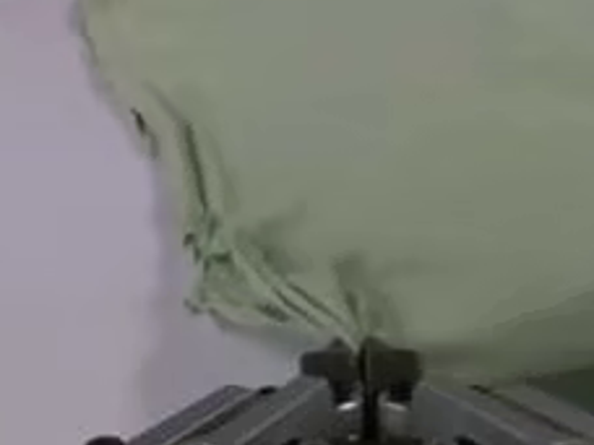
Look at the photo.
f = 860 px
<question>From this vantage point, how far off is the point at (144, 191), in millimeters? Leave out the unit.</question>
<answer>397</answer>
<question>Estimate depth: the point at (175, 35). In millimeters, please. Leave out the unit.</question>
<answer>507</answer>
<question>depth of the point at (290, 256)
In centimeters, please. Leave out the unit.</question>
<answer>33.8</answer>
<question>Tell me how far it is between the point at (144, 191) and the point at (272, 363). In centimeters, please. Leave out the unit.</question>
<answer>12.8</answer>
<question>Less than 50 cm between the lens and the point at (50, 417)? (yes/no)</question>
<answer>yes</answer>
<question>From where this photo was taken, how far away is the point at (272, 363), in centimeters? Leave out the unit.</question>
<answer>30.4</answer>
